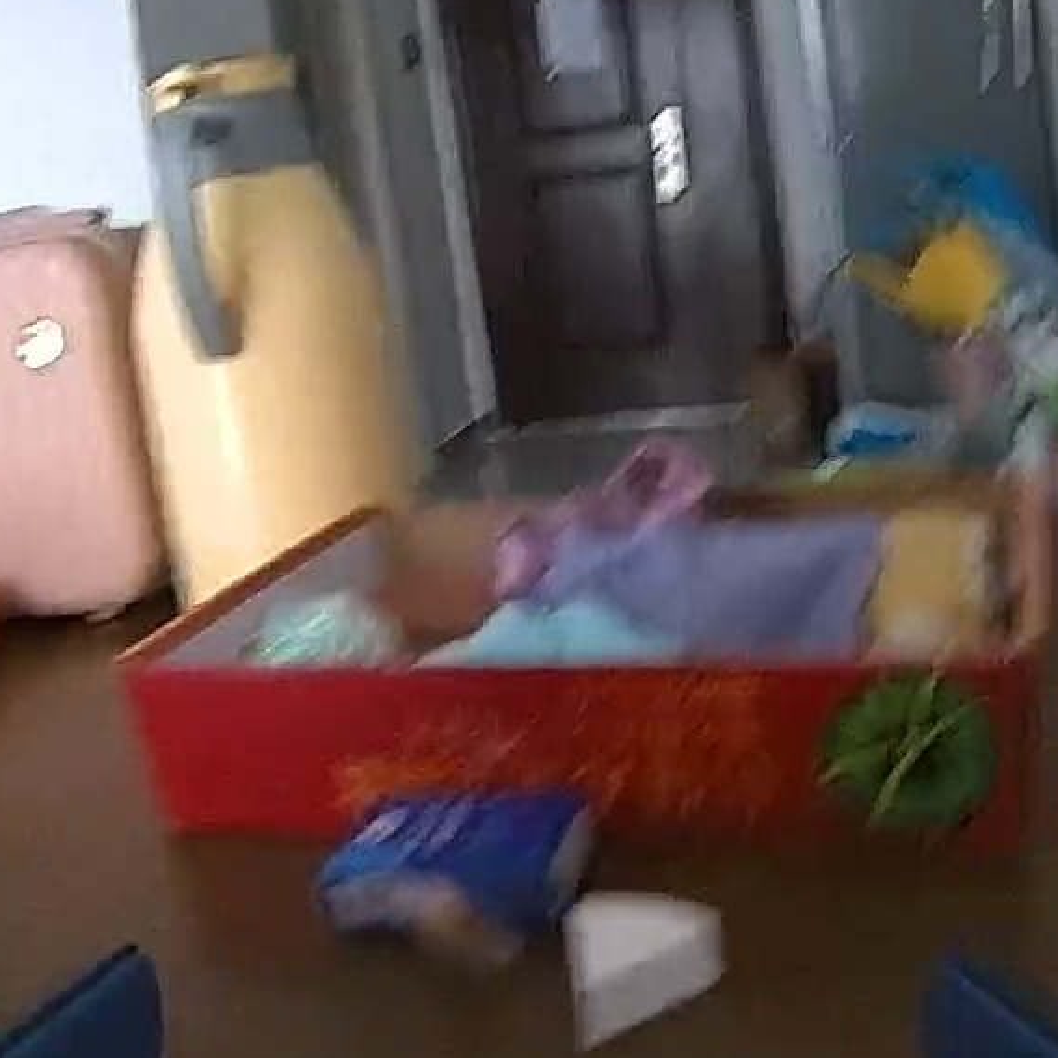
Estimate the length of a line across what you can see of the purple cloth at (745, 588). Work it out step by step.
Real size ≈ 13.6 cm
Endpoints: (530, 593), (871, 586)
Apparent size = sqrt((871 - 530)^2 + (593 - 586)^2) = 341 px
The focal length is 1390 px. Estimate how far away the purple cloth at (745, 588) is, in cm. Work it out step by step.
Depth = focal length * real size / apparent size = 1390 * 13.6 / 341 = 55.4 cm
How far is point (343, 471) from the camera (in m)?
0.725
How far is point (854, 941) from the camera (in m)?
0.392
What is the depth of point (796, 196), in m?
4.683
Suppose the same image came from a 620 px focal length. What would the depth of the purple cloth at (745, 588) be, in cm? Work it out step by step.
Depth = focal length * real size / apparent size = 620 * 13.6 / 341 = 24.7 cm
